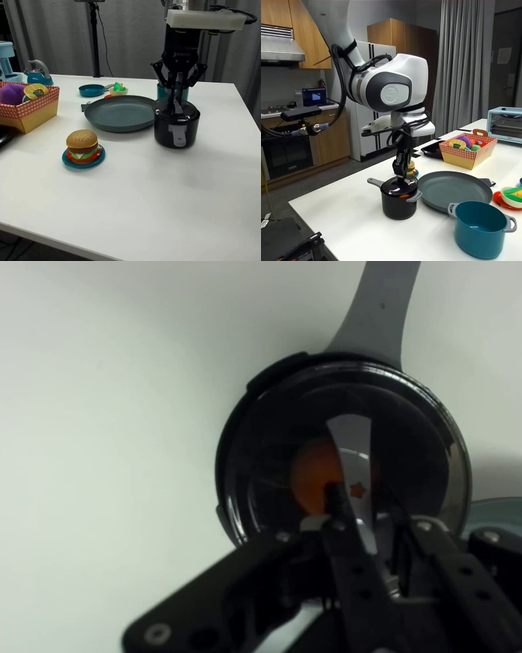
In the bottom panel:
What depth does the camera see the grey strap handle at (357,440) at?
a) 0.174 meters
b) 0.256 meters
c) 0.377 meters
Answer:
a)
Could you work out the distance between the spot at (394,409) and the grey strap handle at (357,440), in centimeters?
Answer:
2.3 centimeters
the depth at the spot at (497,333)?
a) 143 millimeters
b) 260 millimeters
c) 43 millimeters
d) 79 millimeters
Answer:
b)
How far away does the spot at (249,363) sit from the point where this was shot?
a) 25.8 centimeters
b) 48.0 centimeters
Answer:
a)
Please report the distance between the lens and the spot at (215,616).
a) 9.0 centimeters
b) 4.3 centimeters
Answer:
a)
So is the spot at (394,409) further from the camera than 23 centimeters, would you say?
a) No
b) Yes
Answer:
a)
